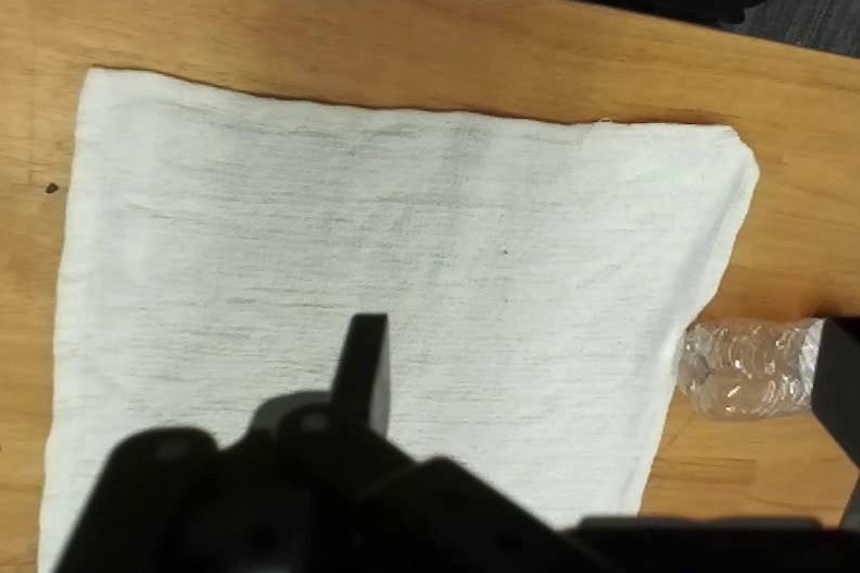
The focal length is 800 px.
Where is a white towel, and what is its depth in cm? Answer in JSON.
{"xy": [275, 215], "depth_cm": 44.7}
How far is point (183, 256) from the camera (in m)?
0.445
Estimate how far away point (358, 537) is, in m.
0.096
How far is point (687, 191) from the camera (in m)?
0.498
